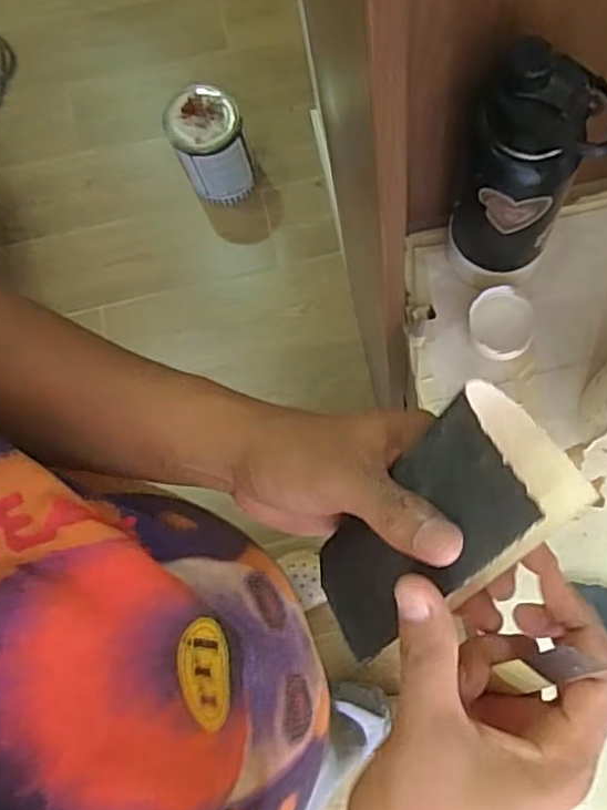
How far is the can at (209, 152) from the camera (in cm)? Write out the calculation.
Opposite edges: (185, 88), (242, 200)
Actual span ≈ 27.6 cm
Span in the image = √((242 − 185)² + (200 − 88)²) = 126 px
Focal length ≈ 700 px
Distance from the camera = focal length × actual span / span in the image = 700 × 27.6 / 126 = 153.3 cm
